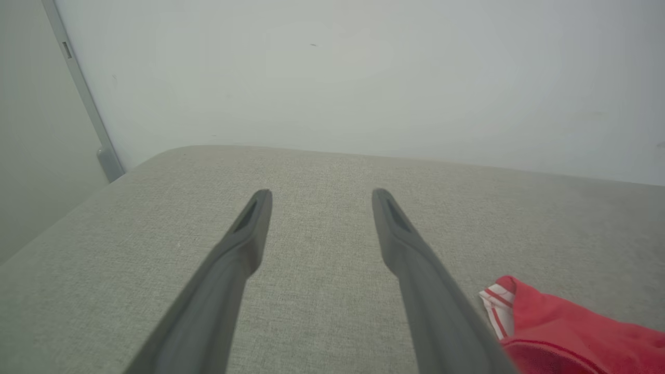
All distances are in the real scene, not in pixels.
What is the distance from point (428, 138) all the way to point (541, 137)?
0.26m

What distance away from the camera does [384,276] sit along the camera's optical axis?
23.4 cm

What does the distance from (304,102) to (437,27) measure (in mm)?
321

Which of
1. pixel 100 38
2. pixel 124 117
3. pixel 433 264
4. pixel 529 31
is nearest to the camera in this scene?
pixel 433 264

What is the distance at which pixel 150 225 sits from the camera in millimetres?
288

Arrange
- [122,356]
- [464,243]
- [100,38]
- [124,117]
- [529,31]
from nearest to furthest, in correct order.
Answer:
[122,356]
[464,243]
[529,31]
[100,38]
[124,117]

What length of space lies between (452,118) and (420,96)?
9.5cm

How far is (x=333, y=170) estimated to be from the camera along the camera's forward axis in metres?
0.41

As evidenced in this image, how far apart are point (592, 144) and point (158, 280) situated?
878mm

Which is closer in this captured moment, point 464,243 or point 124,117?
point 464,243

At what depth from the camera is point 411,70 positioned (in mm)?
546

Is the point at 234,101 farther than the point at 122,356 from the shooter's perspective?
Yes

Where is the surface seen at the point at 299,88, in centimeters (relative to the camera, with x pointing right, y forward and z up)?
(-7.2, 60.0, 21.1)

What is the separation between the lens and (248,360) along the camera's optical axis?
0.17 m

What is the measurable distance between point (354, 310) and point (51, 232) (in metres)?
0.36

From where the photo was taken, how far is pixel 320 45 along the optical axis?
544 millimetres

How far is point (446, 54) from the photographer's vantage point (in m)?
0.52

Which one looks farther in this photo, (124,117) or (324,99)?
(124,117)

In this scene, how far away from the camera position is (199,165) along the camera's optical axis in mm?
414

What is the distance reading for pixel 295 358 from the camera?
6.97 inches

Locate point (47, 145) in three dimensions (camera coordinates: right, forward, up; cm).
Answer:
(-71.0, 60.6, 8.0)

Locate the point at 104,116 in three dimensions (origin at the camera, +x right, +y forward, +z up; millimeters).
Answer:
(-654, 719, 178)

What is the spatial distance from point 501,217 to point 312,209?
23.2 centimetres
